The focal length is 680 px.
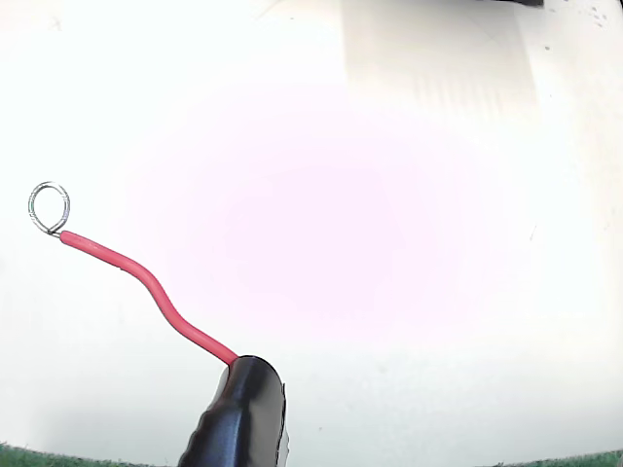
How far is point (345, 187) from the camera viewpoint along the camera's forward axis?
266mm

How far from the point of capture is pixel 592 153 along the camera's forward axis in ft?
0.90

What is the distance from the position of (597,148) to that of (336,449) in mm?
175

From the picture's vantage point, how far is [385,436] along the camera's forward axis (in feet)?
0.74

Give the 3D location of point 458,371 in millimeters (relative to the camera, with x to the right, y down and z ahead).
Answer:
(47, 49, 238)

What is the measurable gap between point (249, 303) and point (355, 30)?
0.14 m

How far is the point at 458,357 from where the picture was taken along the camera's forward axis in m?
0.24

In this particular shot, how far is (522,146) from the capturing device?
0.915ft

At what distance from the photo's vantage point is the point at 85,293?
241 mm

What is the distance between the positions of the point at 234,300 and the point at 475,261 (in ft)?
0.31

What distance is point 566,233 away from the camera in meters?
0.26

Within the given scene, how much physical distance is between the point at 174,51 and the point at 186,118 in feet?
0.13

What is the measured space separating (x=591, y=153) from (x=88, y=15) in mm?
252

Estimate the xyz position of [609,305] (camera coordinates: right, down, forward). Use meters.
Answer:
(0.114, 0.029, 0.251)

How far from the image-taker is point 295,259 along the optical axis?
0.25 meters

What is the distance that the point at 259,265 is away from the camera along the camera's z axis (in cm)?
25.1

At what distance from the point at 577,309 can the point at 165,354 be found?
0.523 feet

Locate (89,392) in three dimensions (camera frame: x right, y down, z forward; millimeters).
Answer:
(-88, 57, 225)
